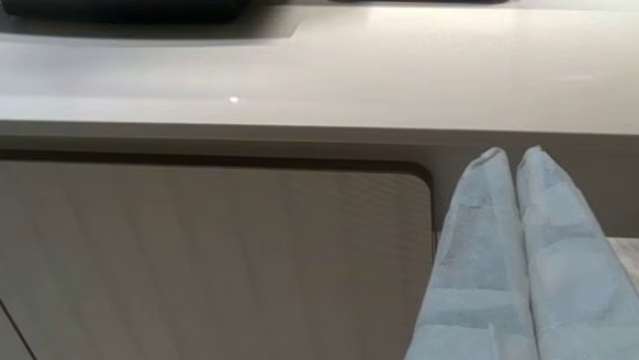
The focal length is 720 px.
Question: Quick one: depth of point x=542, y=103?
Answer: 20.3in

Question: Looking from the camera, how much further away is point x=300, y=1 than point x=583, y=121?
Answer: 8.5in

Question: How far does the camera sit from point x=209, y=333?
Answer: 27.0in

Question: What distance is point x=328, y=233 from the camera at?
Answer: 22.7in

Question: Is point x=379, y=317 less than 54in away from where the picture was taken? True or false?
Answer: True

Question: Tell me how far into the scene point x=112, y=45 sits, measured from the camera.
Answer: 26.3in

Question: How far is point x=300, y=1 from point x=542, y=103?
Answer: 11.3in

